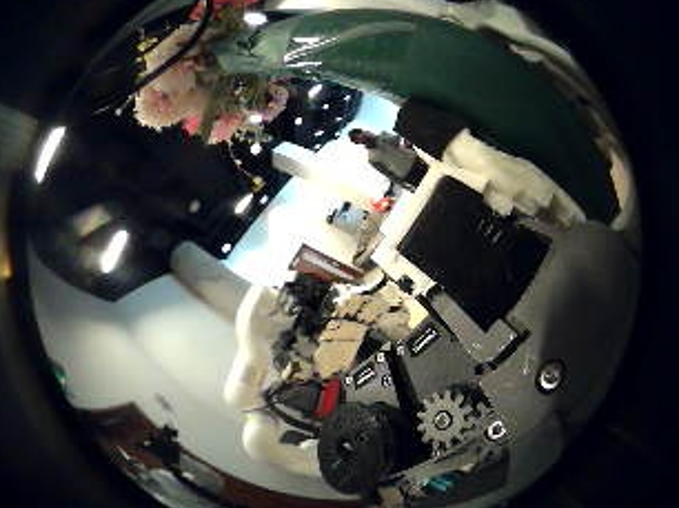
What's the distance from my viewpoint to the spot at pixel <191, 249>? 2.26 m
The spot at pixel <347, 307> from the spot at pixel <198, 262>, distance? 3.07 m
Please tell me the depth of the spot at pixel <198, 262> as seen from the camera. 2.23 m
